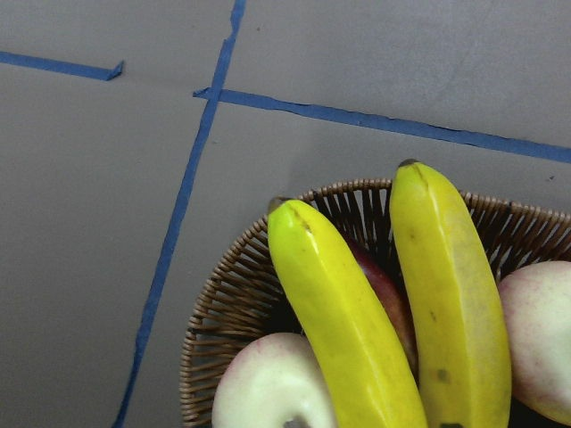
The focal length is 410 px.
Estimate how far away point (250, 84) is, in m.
0.32
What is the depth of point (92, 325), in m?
0.31
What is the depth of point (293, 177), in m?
0.30
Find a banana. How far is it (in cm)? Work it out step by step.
Position in the image: (465, 366)
Edges: (410, 301), (496, 286)
Size in pixels = √((496 − 410)² + (301 − 286)²) = 87 px
Actual size ≈ 3.9 cm
Depth = focal length × actual size / size in pixels = 410 × 3.9 / 87 = 18.4 cm
